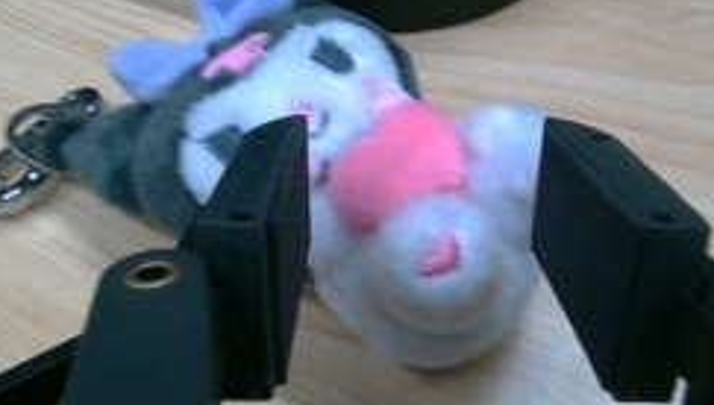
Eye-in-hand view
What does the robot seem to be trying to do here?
Grasp the plush toy
Could you estimate how far the plush toy keychain seen at x=398, y=192 is from the camera, in cm?
11.7
From where this photo was taken, how far away is pixel x=477, y=89, in cm?
20.2
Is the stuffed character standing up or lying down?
It is lying down on the wooden surface.
closest to cam between pixel x=380, y=403 and pixel x=427, y=297?
pixel x=427, y=297
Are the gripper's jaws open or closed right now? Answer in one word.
Open
